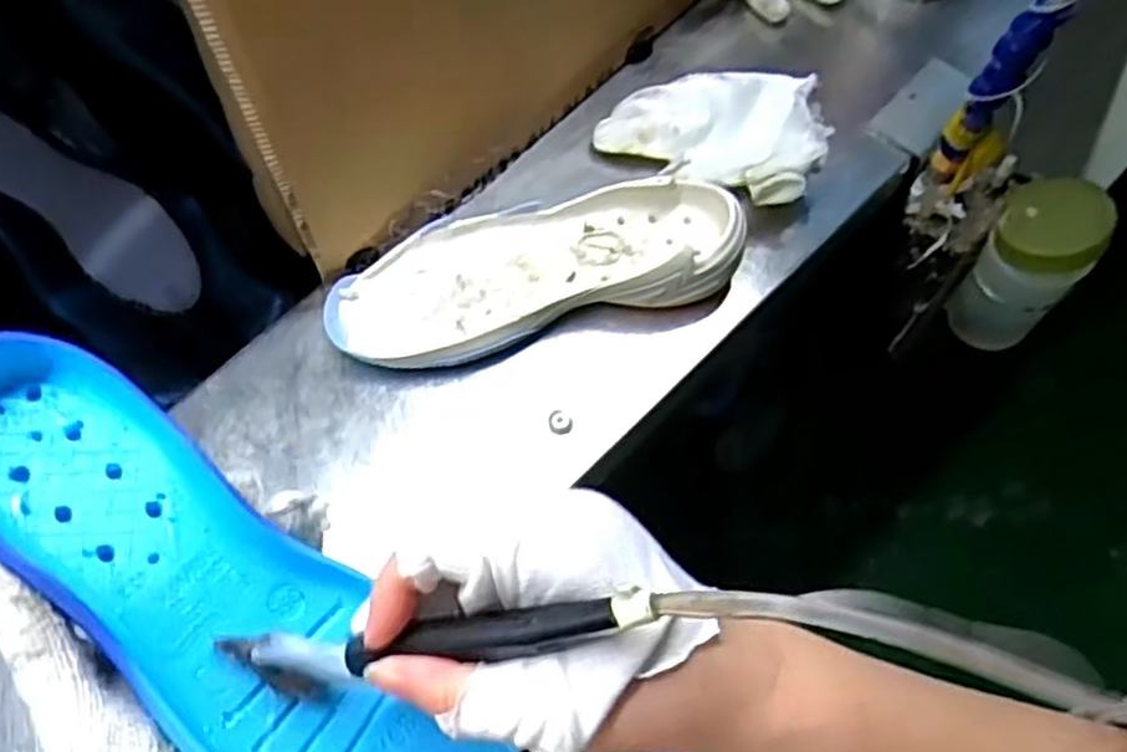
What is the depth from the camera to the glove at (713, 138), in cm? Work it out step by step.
Edge pixels: (592, 132), (829, 146)
Actual span across the line of sight ≈ 17.4 cm
Apparent span = sqrt((829 - 592)^2 + (146 - 132)^2) = 237 px
Focal length ≈ 870 px
Depth = focal length * actual span / apparent span = 870 * 17.4 / 237 = 63.9 cm
